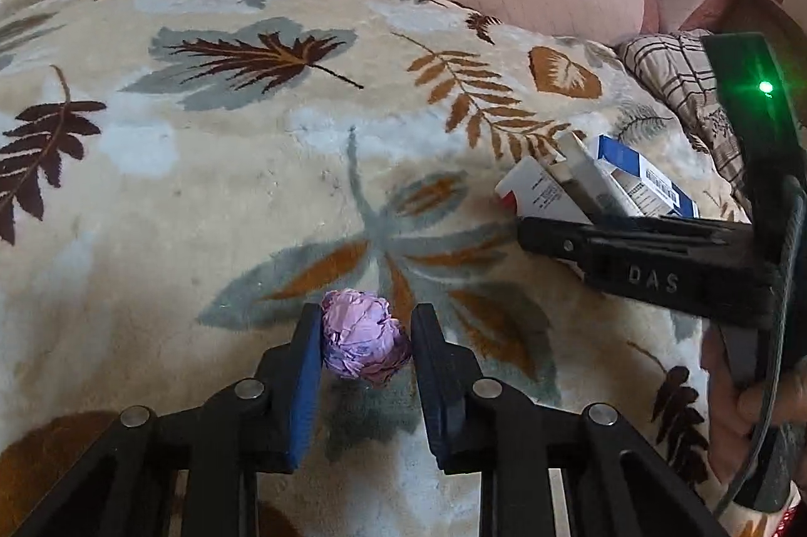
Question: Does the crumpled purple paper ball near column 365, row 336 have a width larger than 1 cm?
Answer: Yes.

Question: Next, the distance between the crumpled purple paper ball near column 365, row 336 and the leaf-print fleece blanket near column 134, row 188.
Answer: Close to 12 cm.

